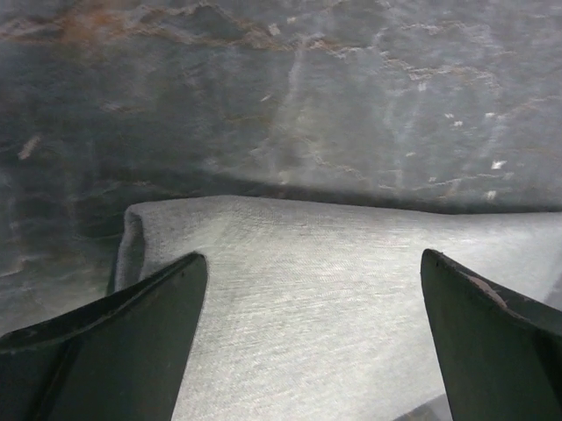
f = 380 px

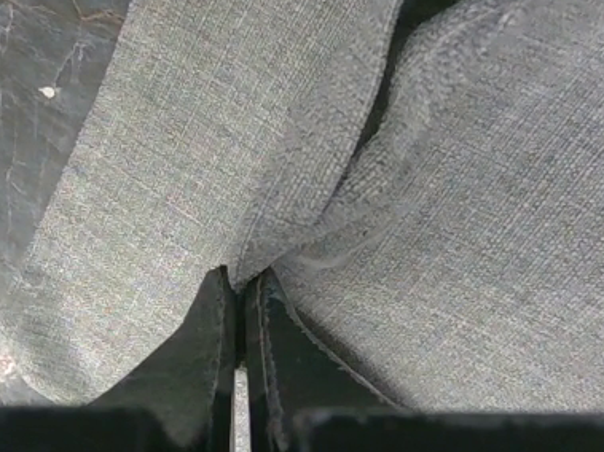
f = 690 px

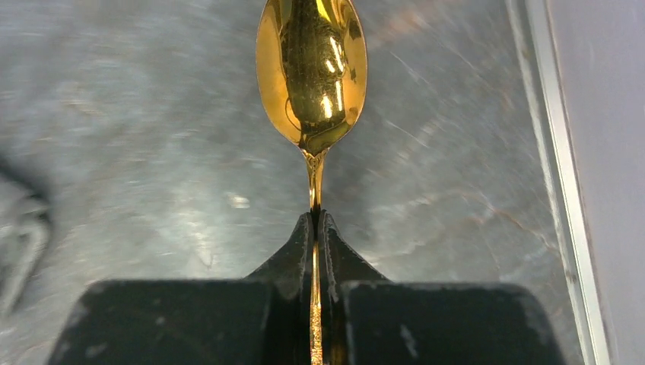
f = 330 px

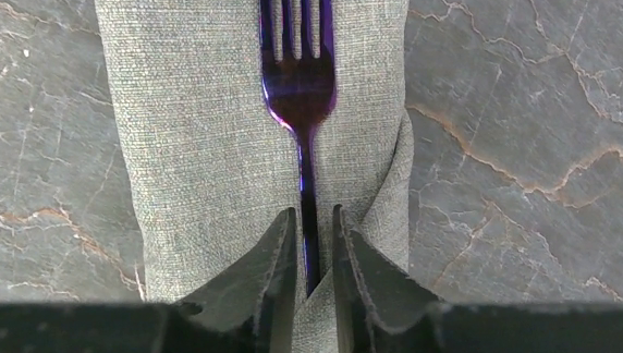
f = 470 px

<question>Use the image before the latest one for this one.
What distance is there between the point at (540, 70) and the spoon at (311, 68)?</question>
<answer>~4 inches</answer>
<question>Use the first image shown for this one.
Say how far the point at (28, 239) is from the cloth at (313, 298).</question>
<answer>~5 inches</answer>
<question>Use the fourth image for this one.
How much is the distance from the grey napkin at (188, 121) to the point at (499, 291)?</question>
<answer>~6 inches</answer>
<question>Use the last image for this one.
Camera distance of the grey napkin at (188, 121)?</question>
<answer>~6 inches</answer>
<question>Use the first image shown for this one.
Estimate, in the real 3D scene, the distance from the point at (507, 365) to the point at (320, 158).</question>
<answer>~4 inches</answer>
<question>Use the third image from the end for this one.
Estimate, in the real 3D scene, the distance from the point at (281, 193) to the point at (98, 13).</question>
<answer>~3 inches</answer>
